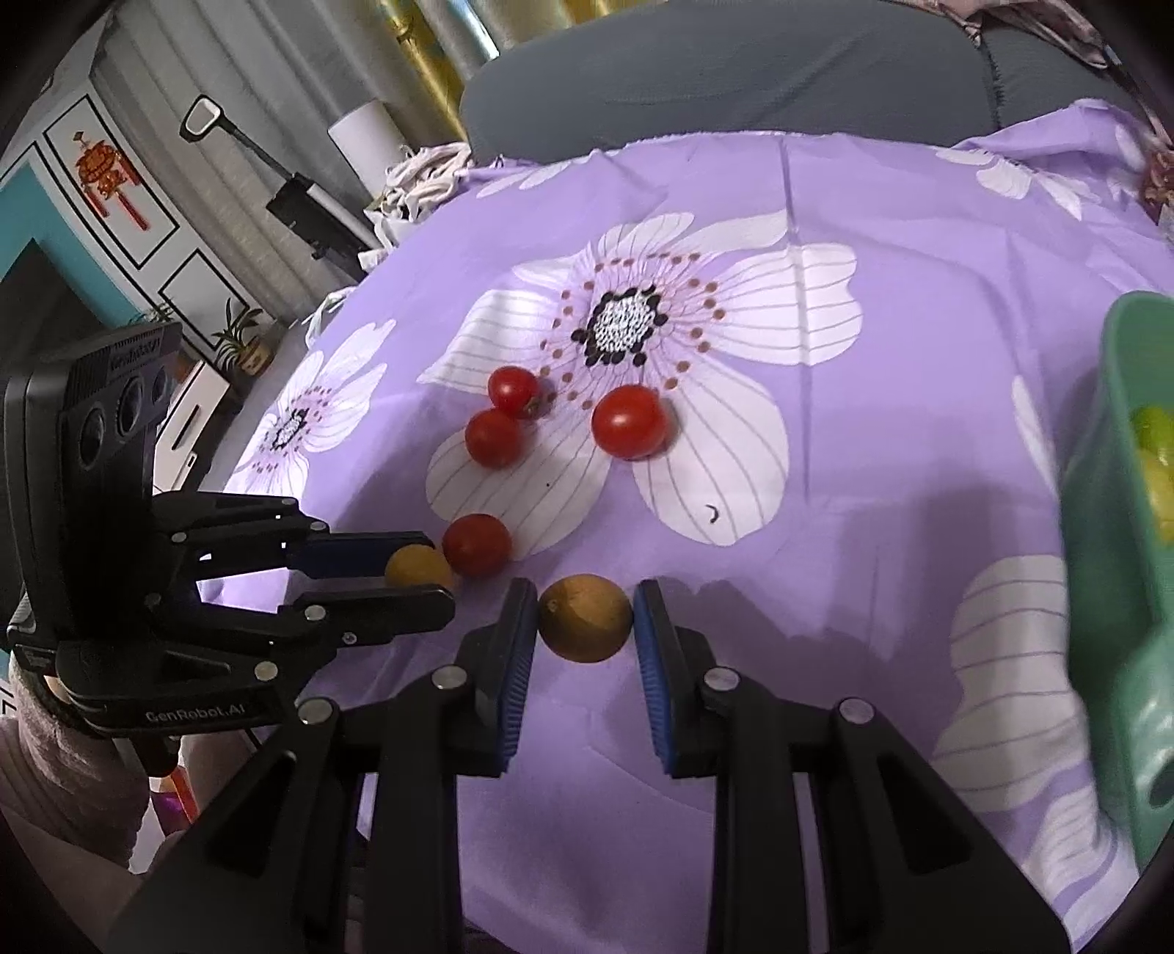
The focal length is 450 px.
| the red tomato at pixel (629, 422) grasp width | 31mm |
| the red tomato at pixel (629, 422) observed depth | 178mm |
| distance camera to the purple floral cloth at pixel (866, 332) | 159mm |
